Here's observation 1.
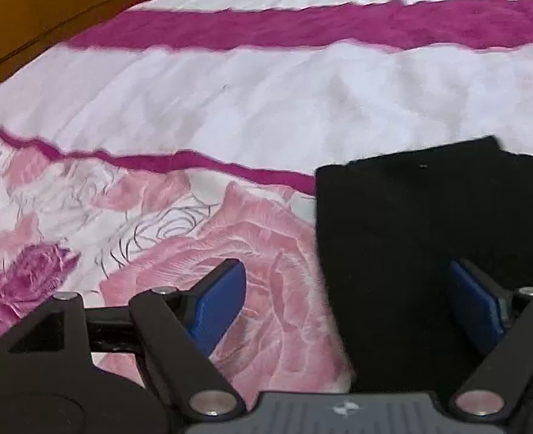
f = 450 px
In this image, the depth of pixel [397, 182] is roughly 210 millimetres.
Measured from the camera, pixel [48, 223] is 264 millimetres away.
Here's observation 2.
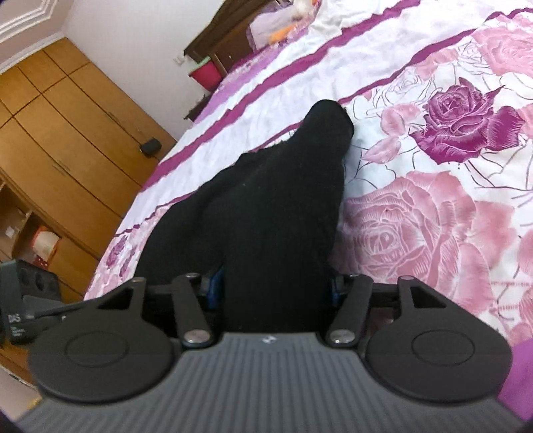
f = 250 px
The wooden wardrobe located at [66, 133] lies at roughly 1645 millimetres from the camera.
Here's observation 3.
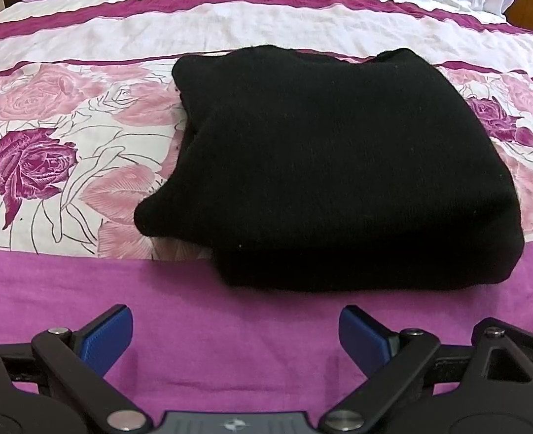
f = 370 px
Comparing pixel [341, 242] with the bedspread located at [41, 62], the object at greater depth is the bedspread located at [41, 62].
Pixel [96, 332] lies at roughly 102 millimetres from the camera.
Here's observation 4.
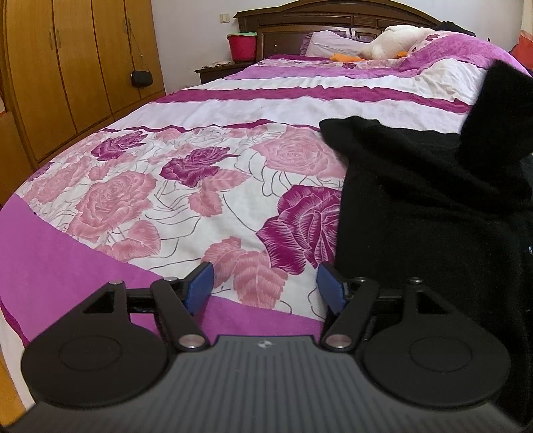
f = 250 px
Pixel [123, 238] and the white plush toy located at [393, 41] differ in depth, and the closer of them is pixel [123, 238].
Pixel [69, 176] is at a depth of 315 millimetres.
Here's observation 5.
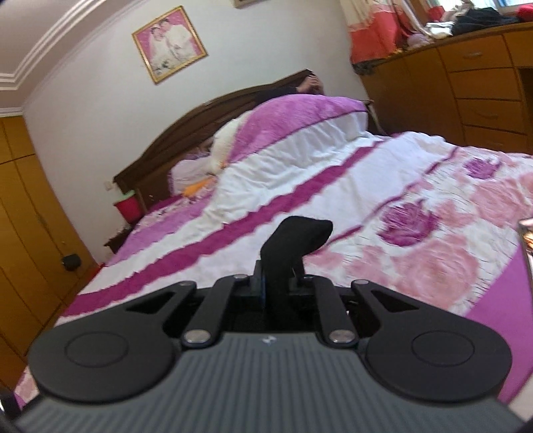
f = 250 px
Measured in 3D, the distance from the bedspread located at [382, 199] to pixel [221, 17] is 2325 millimetres.
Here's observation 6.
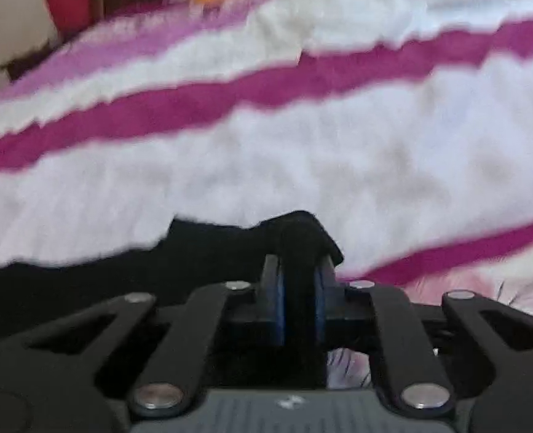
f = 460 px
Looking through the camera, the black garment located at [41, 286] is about 258 millimetres away.
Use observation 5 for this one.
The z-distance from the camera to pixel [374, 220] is 429 millimetres.
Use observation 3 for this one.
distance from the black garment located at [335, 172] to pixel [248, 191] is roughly 43 millimetres
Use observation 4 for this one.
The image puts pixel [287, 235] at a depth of 174 millimetres.
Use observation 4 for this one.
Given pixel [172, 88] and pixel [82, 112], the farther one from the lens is pixel [172, 88].
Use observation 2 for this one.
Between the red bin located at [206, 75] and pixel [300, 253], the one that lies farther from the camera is the red bin located at [206, 75].
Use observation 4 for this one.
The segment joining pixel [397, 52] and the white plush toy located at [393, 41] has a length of 89 millimetres.
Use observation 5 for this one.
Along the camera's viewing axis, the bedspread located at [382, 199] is 461 millimetres out.
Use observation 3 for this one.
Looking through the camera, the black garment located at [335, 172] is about 174 millimetres away.
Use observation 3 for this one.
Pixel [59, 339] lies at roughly 84 millimetres from the camera.
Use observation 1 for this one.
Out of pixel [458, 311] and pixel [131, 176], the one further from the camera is pixel [131, 176].
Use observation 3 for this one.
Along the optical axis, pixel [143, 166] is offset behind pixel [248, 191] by 69 millimetres.
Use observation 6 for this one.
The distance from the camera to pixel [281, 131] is 339 millimetres.
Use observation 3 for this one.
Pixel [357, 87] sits 222 millimetres from the camera.
